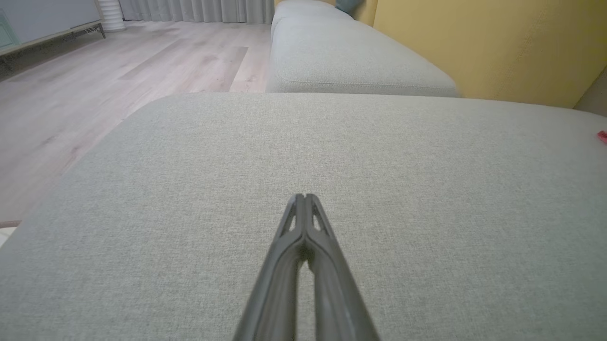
Give me the range from the camera to point (339, 100). Tell me briefly. -> Somewhere near 42.0 cm.
I need the actual distance from point (50, 221) to point (530, 280), not the on-screen one. Tell me briefly. -> Looks like 43.6 cm.
How far off is point (423, 281) from whoever took this picture? Tell me briefly. -> It's 18.1 cm away.
Estimate depth: point (375, 107). Tell me briefly. -> About 39.5 cm.
What's the as-the-crow-flies distance from point (339, 100) to point (423, 281)? Tell me briefly. -> Close to 33.1 cm.
